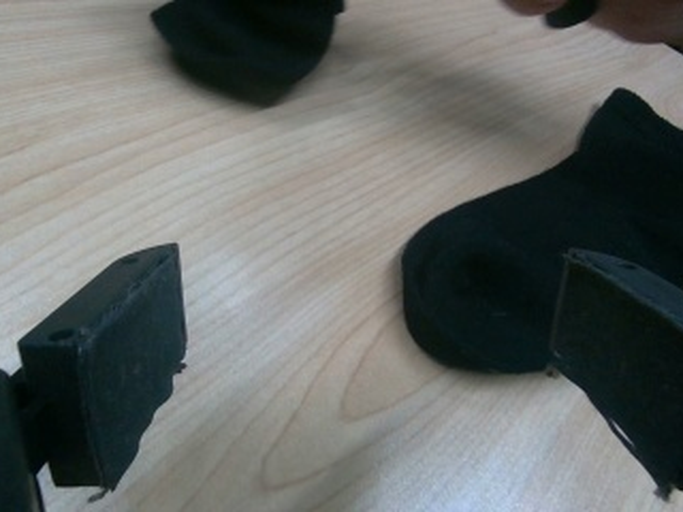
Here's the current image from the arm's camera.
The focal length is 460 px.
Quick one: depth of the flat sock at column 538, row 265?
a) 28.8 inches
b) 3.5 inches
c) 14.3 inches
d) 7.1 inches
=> d)
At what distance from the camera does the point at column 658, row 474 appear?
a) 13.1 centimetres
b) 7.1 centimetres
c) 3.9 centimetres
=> b)
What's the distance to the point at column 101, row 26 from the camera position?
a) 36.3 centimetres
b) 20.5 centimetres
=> b)
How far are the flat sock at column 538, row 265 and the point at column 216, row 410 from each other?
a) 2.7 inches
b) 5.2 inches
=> b)
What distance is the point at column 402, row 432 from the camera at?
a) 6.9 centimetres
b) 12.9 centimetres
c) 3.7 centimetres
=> b)
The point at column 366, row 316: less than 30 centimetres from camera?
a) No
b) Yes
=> b)
